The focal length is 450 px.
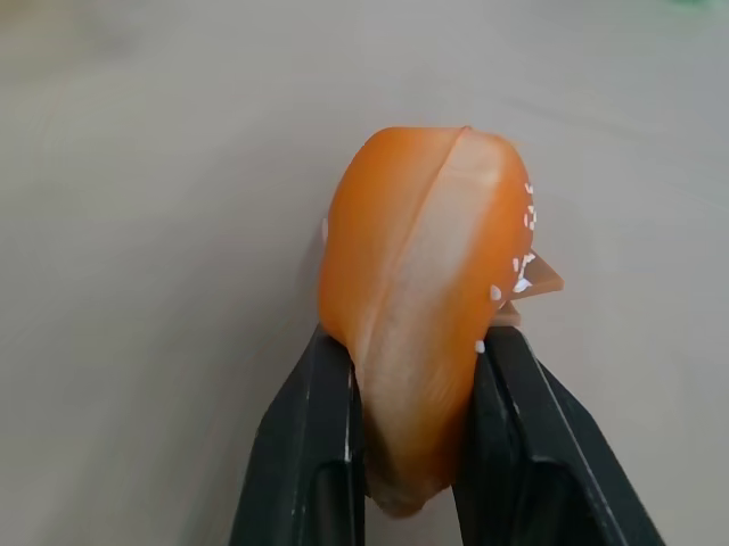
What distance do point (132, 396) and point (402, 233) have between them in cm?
7.5

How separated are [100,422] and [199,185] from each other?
0.076 meters

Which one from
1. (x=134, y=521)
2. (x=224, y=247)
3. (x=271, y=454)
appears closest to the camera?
(x=271, y=454)

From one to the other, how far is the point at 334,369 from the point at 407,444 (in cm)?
1.5

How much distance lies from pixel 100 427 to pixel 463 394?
0.258 feet

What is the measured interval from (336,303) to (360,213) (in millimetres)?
15

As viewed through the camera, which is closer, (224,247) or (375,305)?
(375,305)

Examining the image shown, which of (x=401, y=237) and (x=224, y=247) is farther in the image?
(x=224, y=247)

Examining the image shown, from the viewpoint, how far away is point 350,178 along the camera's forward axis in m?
0.079

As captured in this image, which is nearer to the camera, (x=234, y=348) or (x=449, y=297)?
(x=449, y=297)

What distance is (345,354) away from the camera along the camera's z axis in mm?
69

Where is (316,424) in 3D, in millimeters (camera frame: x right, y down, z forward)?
(-5, 19, 57)

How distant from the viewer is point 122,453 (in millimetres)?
93

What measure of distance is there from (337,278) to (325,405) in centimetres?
2.1

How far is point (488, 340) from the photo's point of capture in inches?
2.82

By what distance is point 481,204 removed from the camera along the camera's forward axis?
0.069 metres

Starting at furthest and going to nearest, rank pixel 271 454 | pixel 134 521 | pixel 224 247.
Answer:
pixel 224 247 → pixel 134 521 → pixel 271 454

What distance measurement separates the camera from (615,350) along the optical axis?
11.9 centimetres

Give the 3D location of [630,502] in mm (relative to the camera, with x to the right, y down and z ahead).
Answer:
(34, 28, 55)

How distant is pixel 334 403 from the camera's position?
0.198 feet

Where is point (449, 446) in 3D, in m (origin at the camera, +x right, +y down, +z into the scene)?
(0.013, 0.026, 0.066)

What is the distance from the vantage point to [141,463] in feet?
0.304

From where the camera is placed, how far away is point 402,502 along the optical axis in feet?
0.223
